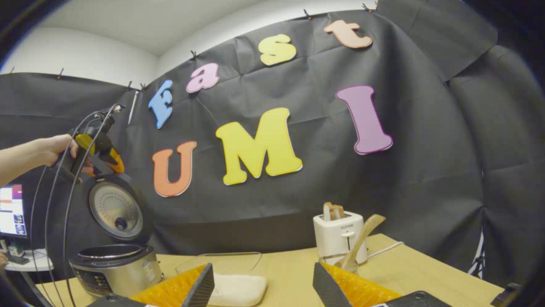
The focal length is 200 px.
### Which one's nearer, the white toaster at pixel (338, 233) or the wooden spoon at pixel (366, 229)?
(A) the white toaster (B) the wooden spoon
(B) the wooden spoon

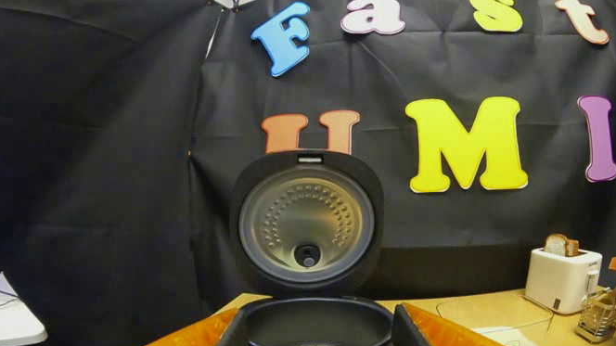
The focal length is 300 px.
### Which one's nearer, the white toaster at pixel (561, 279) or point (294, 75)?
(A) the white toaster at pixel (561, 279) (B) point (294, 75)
(A) the white toaster at pixel (561, 279)

